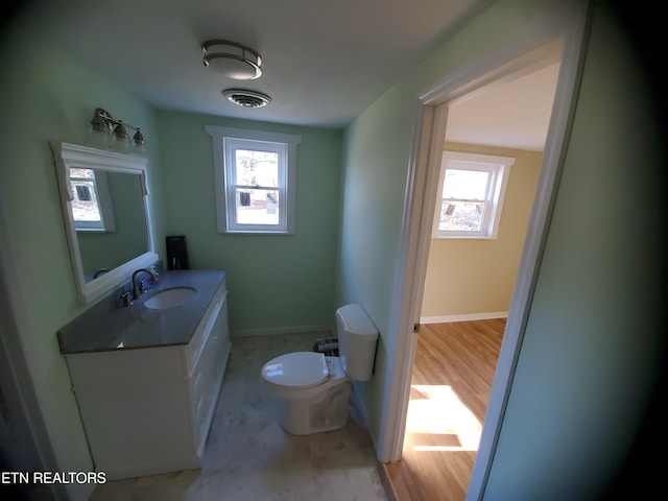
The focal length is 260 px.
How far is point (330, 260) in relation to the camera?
2.86 meters

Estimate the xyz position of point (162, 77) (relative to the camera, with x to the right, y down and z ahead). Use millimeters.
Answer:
(-992, -998, 1480)

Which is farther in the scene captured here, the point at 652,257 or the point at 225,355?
the point at 225,355

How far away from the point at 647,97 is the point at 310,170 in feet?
7.69

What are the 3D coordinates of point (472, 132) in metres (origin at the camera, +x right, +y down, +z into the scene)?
(1.27, -1.09, 2.35)

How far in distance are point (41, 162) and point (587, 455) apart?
2.04 metres

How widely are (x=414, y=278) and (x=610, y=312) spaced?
80 centimetres

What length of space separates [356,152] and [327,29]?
116cm

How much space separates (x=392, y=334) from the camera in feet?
4.52

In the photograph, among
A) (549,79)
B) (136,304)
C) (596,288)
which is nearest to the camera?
(596,288)

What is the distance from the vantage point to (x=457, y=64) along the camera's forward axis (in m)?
0.93

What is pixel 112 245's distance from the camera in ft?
5.15

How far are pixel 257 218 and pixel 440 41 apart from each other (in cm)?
214

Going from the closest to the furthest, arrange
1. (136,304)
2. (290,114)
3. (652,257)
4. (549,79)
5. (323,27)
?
1. (652,257)
2. (323,27)
3. (549,79)
4. (136,304)
5. (290,114)

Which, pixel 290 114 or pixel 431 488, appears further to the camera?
pixel 290 114

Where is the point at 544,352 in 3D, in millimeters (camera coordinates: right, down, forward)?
(522, 253, 636)

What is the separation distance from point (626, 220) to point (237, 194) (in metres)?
2.64

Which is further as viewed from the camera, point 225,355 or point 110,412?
point 225,355

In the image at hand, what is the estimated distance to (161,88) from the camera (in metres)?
1.65

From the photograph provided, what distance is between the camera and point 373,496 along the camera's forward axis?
55.1 inches

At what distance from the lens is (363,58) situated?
1.16 meters

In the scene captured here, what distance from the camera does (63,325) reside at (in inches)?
46.8

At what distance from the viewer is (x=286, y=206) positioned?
2.63 m
